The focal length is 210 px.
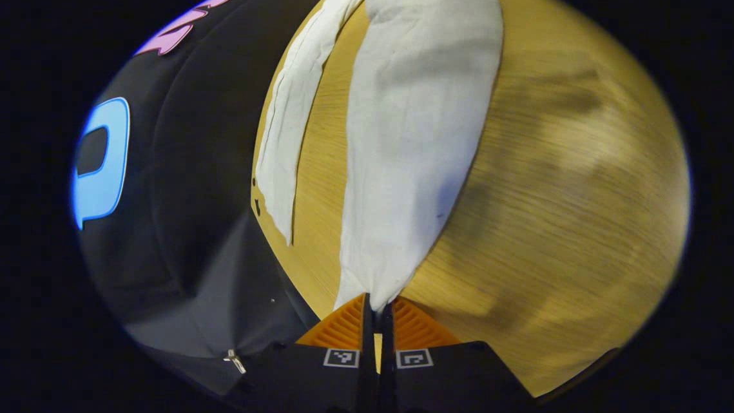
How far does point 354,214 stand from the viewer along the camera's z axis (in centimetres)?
14.5

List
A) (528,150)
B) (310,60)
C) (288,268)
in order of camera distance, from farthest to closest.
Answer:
(288,268) > (310,60) > (528,150)

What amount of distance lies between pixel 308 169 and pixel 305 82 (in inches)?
5.65

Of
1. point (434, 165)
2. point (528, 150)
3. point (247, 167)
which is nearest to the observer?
point (528, 150)

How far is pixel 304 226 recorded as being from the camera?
0.754 feet

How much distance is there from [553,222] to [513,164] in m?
0.032

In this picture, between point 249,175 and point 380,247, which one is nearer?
point 380,247

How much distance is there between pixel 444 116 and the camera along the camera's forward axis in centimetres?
8.5

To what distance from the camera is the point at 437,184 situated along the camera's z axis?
0.314 ft

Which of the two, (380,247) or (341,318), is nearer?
(341,318)

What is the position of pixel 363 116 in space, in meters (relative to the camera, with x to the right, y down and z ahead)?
(-0.003, -0.069, 0.126)

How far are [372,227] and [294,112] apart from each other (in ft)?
0.734

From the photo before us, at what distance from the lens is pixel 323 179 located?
7.50 inches

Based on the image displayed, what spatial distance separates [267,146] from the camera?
334 mm

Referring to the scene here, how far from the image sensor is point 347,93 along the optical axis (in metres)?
0.157

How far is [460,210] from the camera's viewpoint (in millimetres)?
89

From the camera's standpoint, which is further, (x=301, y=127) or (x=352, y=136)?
(x=301, y=127)

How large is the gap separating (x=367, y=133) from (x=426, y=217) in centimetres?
7.0

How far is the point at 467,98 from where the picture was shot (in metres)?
0.075

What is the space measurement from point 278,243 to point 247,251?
281 mm

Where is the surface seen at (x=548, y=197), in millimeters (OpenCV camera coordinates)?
(70, -4, 57)

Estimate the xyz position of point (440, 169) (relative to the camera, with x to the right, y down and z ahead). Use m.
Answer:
(0.035, -0.020, 0.093)

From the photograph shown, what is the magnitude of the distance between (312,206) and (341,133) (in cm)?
9.0
